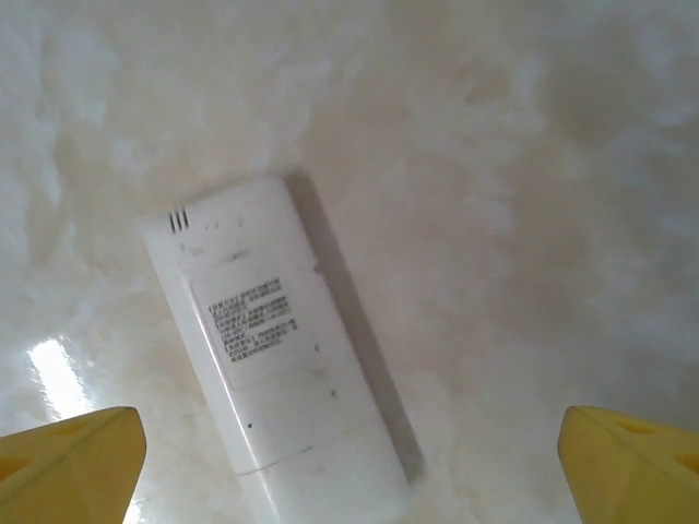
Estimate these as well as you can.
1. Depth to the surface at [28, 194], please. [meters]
0.163 m.
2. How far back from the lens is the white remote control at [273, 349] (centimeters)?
14.5 cm.
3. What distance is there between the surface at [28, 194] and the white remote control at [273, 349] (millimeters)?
113 mm.
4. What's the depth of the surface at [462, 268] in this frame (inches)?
6.6 in.
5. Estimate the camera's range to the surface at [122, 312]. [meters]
0.161 m.
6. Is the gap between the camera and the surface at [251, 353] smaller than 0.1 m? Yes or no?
No.
